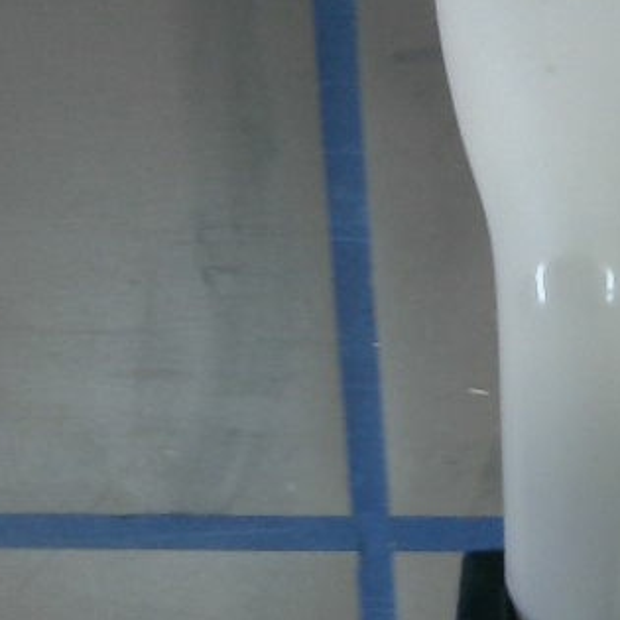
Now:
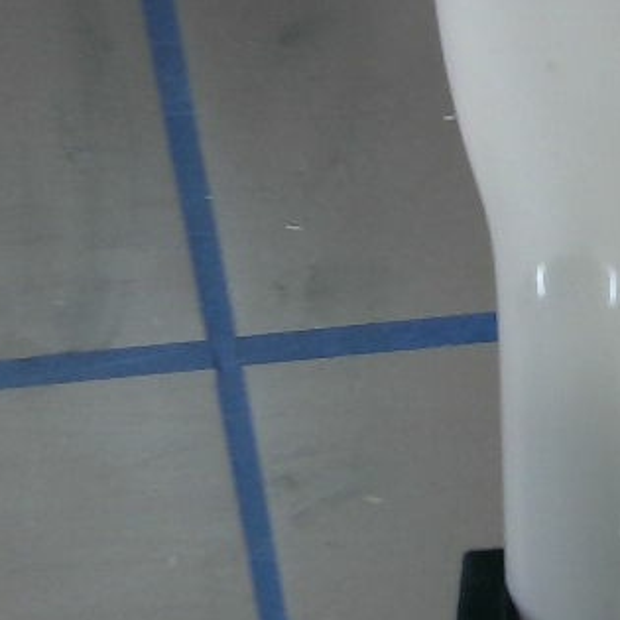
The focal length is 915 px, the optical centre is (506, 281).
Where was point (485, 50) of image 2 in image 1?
moved
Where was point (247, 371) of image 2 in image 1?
[398, 558]
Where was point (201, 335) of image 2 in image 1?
[346, 510]
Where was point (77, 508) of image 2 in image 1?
out of view
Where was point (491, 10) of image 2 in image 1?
moved
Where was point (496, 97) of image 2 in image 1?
moved
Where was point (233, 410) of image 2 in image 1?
[371, 602]
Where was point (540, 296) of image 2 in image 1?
moved
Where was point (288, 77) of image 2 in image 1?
hidden
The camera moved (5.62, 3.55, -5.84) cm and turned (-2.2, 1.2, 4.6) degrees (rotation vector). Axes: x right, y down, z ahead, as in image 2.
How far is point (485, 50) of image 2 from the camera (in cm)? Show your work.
In image 1: it moved, so can't triangulate
Depth by eye ≈ 13.6 cm
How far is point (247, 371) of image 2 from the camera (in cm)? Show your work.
In image 1: (398, 558)
Lens distortion: small
With the camera's turn undone = (398, 558) rotated by (2.2, -1.2, -4.6) degrees = (401, 529)
Shift in y = 529 - 371 = 158 px
Pixels from centre = 529 - 281 = 248 px
Depth = (focal length × move down - pixels from centre × move ahead) / shift = (915 × 3.55 - 248 × (-5.84)) / 158 = (3248.25 - (-1448.32)) / 158 = 4696.57 / 158 = 29.7 cm
